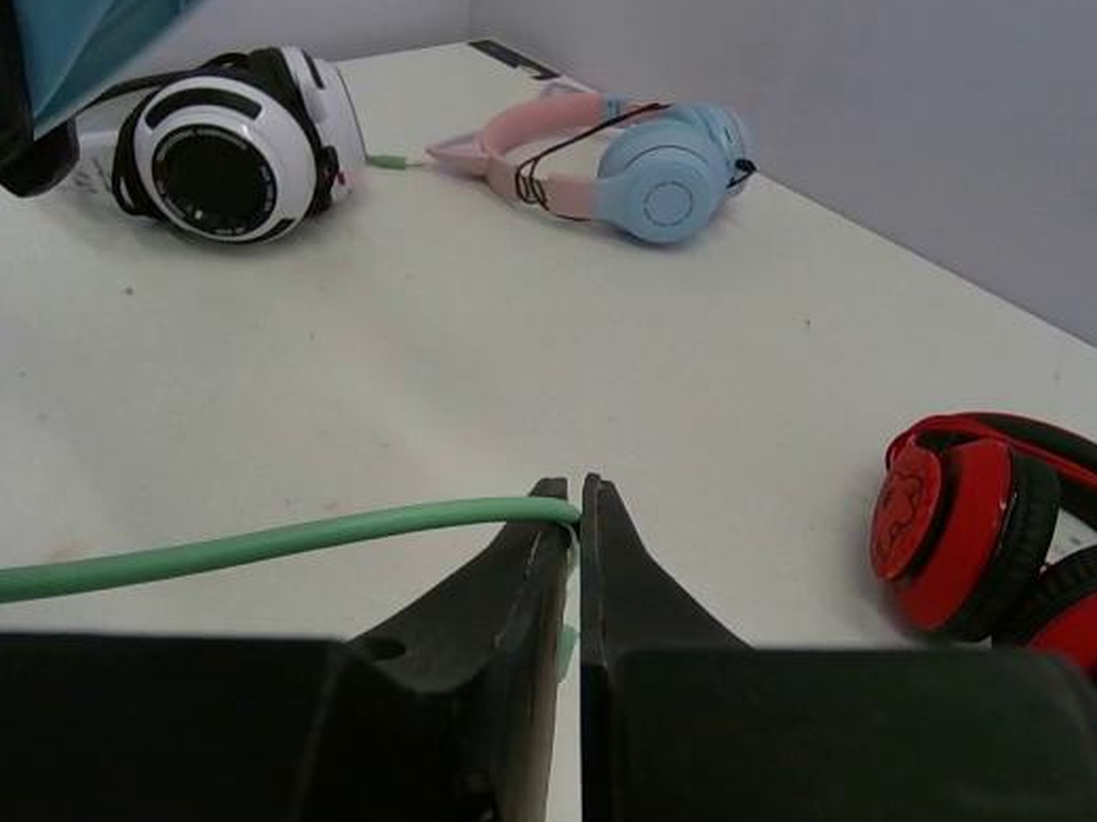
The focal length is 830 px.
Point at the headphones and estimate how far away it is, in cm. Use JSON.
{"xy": [680, 163], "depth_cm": 54.4}
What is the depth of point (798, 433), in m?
0.462
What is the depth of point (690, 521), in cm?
39.7
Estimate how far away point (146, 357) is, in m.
0.419
